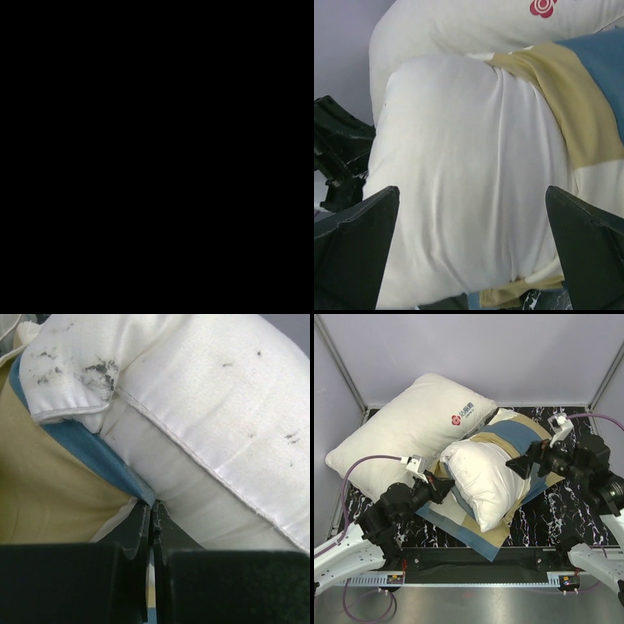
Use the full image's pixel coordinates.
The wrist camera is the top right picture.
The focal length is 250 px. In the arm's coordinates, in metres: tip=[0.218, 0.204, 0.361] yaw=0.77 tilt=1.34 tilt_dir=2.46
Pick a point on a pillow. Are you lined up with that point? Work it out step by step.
Pillow: pixel (466, 181)
Where the gripper would land, going straight down: (512, 214)
Error right in the image ≈ -0.027 m
Error up in the image ≈ 0.025 m
Image right, in the arm's axes = (cos(yaw), sin(yaw)) = (cos(0.77), sin(0.77)) = (0.718, 0.696)
Image up, in the arm's axes = (-sin(yaw), cos(yaw)) = (-0.696, 0.718)
Move = error right * image right + error up * image up = -0.027 * (0.718, 0.696) + 0.025 * (-0.696, 0.718) = (-0.037, -0.001) m
Target = tip + move = (0.218, 0.204) + (-0.037, -0.001) = (0.181, 0.203) m
Distance to move = sqrt((-0.037)^2 + (-0.001)^2) = 0.037 m
Lined up (within 0.02 m)? 0.037 >= 0.02, so no
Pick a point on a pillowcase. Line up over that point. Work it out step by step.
Pillowcase: pixel (602, 110)
Where the gripper would land, going straight down: (512, 214)
Error right in the image ≈ 0.085 m
Error up in the image ≈ 0.088 m
Image right, in the arm's axes = (cos(yaw), sin(yaw)) = (cos(0.77), sin(0.77)) = (0.718, 0.696)
Image up, in the arm's axes = (-sin(yaw), cos(yaw)) = (-0.696, 0.718)
Move = error right * image right + error up * image up = 0.085 * (0.718, 0.696) + 0.088 * (-0.696, 0.718) = (0.000, 0.122) m
Target = tip + move = (0.218, 0.204) + (0.000, 0.122) = (0.218, 0.326) m
Distance to move = sqrt(0.000^2 + 0.122^2) = 0.122 m
Lined up before moving (within 0.02 m)? 0.122 >= 0.02, so no
